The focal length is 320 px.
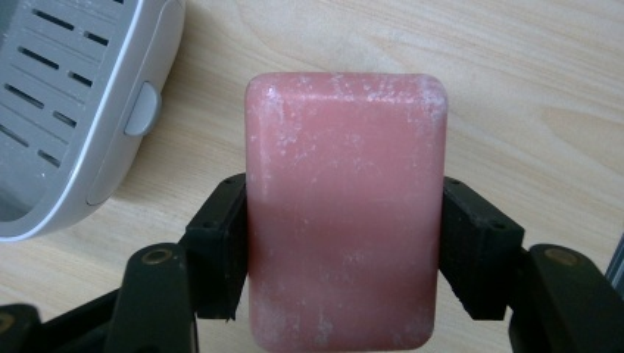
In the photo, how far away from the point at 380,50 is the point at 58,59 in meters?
0.136

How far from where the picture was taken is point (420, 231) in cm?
7.8

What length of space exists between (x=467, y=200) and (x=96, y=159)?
0.379 feet

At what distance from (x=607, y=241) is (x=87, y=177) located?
0.733ft

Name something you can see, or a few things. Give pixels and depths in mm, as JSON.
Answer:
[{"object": "pink soap bar", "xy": [346, 214], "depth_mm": 77}]

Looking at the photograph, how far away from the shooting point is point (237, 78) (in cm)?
15.5

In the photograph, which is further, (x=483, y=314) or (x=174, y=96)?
(x=174, y=96)

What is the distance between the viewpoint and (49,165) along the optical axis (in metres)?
0.123

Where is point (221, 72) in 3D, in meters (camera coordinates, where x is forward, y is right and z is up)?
(0.155, -0.044, 0.050)

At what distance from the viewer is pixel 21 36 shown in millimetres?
131

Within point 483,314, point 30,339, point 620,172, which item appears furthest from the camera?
point 620,172

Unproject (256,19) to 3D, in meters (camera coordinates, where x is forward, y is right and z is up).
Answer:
(0.153, -0.026, 0.075)

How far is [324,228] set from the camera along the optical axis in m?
0.078

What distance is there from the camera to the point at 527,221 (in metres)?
0.153

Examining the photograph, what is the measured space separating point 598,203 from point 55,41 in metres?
0.249

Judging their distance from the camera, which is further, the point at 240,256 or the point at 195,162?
the point at 195,162

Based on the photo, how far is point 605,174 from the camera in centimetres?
15.0

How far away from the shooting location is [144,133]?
11.9 centimetres
